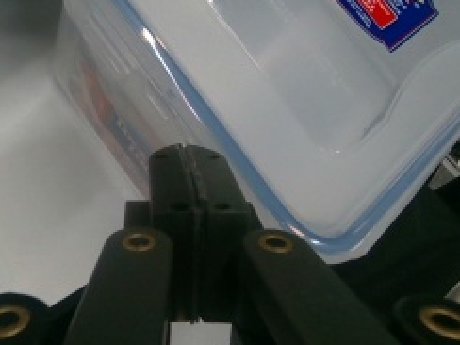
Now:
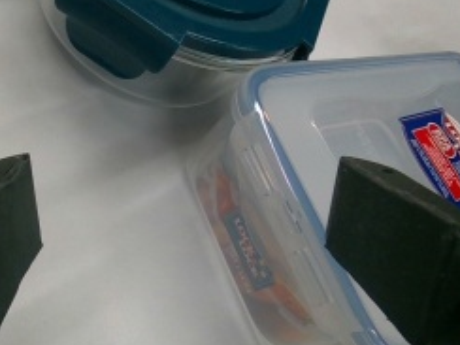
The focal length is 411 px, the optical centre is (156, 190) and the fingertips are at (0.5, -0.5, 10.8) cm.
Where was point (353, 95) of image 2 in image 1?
out of view
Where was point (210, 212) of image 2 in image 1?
[92, 119]
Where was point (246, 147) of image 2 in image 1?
[86, 19]
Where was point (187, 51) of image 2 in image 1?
out of view
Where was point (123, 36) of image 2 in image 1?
out of view
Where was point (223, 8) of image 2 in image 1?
out of view
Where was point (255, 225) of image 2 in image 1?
[131, 120]
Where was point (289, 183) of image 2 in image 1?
[155, 56]
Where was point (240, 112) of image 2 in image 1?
out of view
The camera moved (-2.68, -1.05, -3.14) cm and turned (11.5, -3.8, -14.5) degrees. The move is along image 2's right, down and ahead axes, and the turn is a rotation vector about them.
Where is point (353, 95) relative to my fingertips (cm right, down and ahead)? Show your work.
Same point in image 1: out of view, so can't triangulate
Depth ~ 18.4 cm
Right of the camera = (x - centre x) * depth / focal length = (353 - 156) * 18.4 / 411 = 8.8 cm
Down from the camera = (y - centre y) * depth / focal length = (95 - 190) * 18.4 / 411 = -4.3 cm
Offset = (right, down, depth) - fingertips = (8.8, -4.3, 18.4) - (0.5, -0.5, 10.8) = (8.3, -3.8, 7.6) cm
Between the fingers? no
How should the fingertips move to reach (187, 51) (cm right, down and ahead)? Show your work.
Same point in image 1: out of view, so can't triangulate
Depth ~ 16.2 cm
Right of the camera = (x - centre x) * depth / focal length = (187 - 156) * 16.2 / 411 = 1.2 cm
Down from the camera = (y - centre y) * depth / focal length = (51 - 190) * 16.2 / 411 = -5.5 cm
Offset = (right, down, depth) - fingertips = (1.2, -5.5, 16.2) - (0.5, -0.5, 10.8) = (0.7, -5.0, 5.4) cm
Between the fingers? no
